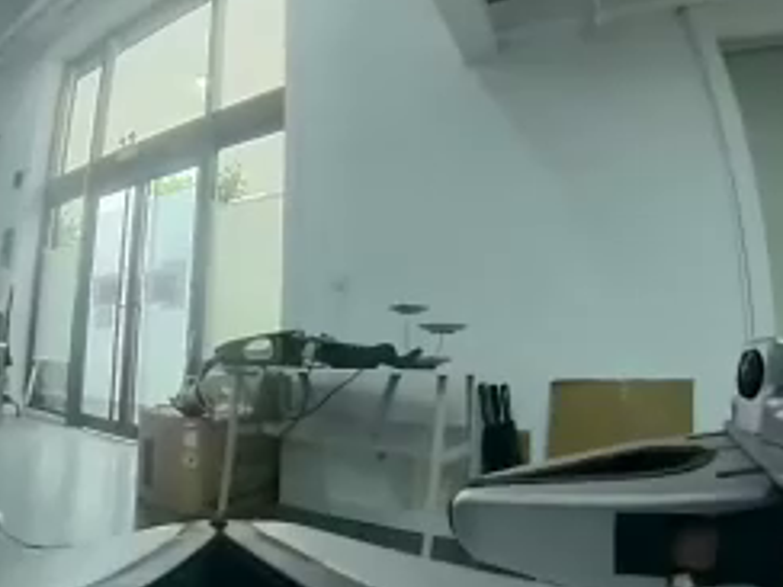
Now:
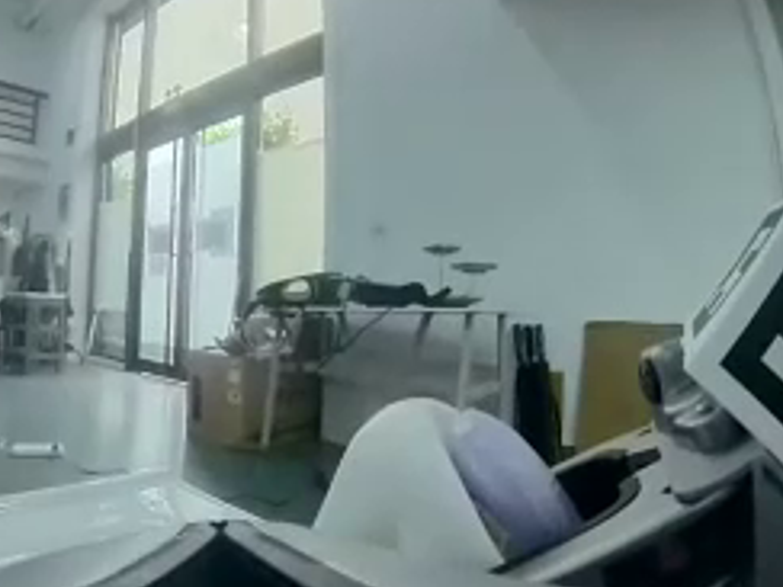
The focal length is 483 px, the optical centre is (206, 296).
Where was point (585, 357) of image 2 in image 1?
[552, 415]
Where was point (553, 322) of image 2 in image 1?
[518, 381]
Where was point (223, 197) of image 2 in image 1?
[175, 249]
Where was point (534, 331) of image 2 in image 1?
[500, 391]
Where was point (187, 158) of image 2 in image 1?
[139, 208]
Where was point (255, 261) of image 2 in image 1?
[207, 316]
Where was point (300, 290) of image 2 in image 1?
[261, 348]
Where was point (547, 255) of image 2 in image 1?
[511, 314]
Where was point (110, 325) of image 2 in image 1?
[51, 377]
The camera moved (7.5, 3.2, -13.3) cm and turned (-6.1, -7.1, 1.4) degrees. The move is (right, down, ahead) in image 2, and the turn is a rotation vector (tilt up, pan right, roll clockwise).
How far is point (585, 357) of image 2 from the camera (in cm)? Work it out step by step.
In image 1: (552, 415)
Lens distortion: too large to triangulate
Estimated depth ≈ 179.4 cm
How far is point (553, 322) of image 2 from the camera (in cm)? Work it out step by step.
In image 1: (518, 381)
Lens distortion: too large to triangulate
Estimated depth ≈ 193.1 cm
